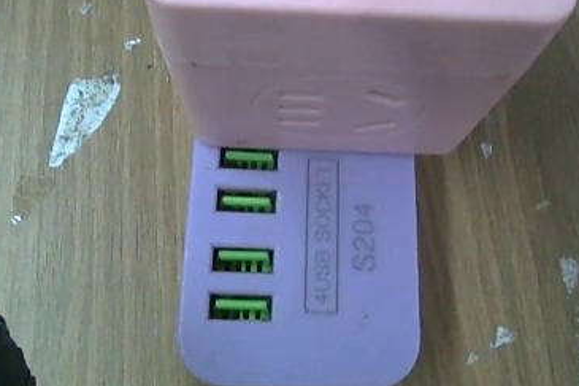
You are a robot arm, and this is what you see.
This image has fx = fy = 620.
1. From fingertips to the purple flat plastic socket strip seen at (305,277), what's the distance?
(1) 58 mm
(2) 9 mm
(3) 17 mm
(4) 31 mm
4
